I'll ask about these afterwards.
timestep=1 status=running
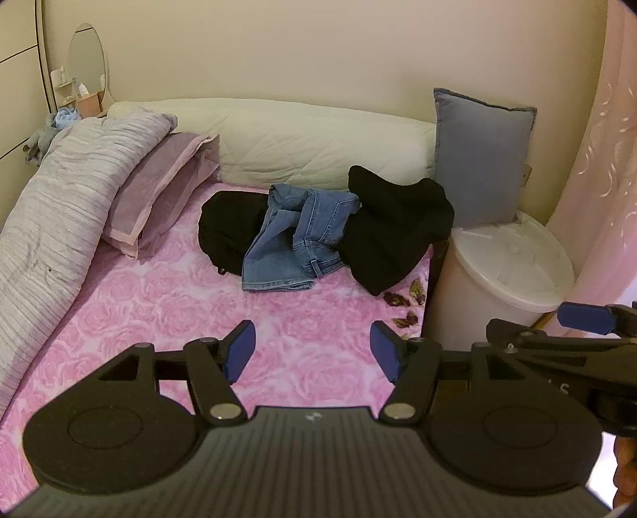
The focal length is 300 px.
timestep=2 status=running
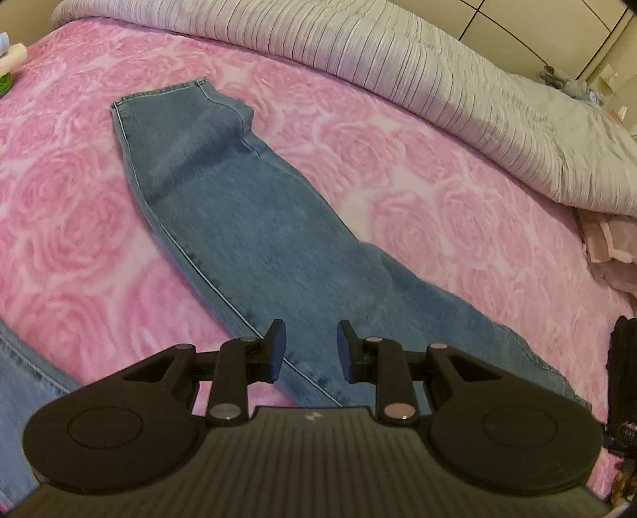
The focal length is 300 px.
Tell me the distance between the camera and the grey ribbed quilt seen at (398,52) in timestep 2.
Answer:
The depth is 42 cm.
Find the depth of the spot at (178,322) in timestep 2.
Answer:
Roughly 23 cm.
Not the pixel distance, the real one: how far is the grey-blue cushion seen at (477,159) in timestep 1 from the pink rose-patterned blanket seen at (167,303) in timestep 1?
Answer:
94 cm or so.
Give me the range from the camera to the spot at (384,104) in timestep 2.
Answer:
Depth: 47 cm.
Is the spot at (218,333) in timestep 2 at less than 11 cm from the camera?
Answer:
no
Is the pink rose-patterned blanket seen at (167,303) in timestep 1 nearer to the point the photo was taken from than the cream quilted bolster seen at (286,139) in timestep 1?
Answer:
yes
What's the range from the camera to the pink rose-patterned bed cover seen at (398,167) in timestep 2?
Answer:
Approximately 40 cm.
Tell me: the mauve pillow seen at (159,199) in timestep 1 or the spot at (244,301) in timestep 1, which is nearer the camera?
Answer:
Closer: the spot at (244,301) in timestep 1
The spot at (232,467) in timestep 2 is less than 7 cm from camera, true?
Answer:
yes
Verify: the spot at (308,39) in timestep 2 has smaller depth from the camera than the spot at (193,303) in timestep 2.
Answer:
no
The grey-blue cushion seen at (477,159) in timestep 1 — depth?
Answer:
Roughly 74 cm.
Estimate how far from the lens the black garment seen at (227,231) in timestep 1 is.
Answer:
Close to 75 cm.
